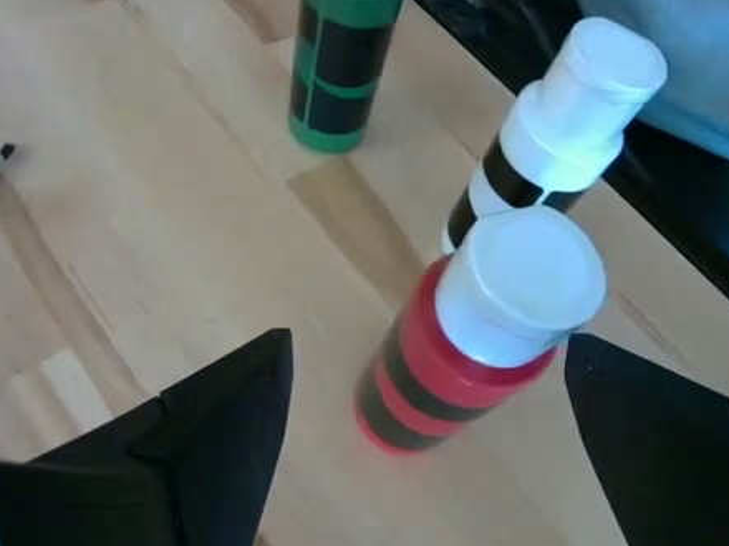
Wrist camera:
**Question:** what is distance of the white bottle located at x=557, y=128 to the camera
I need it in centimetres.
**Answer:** The white bottle located at x=557, y=128 sits about 14.3 cm away.

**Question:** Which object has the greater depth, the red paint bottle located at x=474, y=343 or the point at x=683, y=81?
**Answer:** It's the point at x=683, y=81.

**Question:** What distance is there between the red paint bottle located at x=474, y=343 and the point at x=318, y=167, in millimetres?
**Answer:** roughly 138 mm

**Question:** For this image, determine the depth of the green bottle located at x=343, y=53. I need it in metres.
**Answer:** The depth is 0.182 m.

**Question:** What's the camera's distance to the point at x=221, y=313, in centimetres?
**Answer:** The depth is 18.4 cm.

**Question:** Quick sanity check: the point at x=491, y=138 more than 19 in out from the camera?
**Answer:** no

